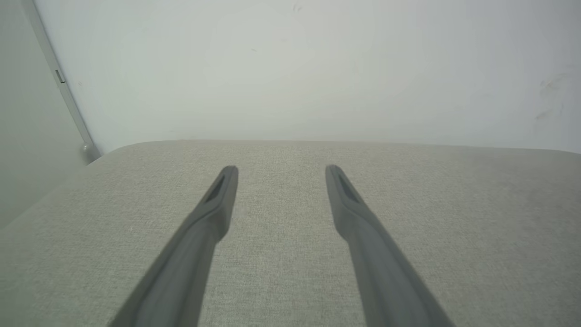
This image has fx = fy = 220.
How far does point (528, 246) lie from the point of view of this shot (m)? 0.230 m
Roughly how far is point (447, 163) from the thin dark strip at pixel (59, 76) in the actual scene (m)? 0.974 m
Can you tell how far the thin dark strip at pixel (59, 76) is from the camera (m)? 0.590 m
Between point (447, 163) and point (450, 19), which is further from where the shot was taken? Point (450, 19)
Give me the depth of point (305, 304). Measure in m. 0.186 m
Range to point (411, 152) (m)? 0.423 m
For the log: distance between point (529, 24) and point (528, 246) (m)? 0.613 m
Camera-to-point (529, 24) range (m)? 0.513 m
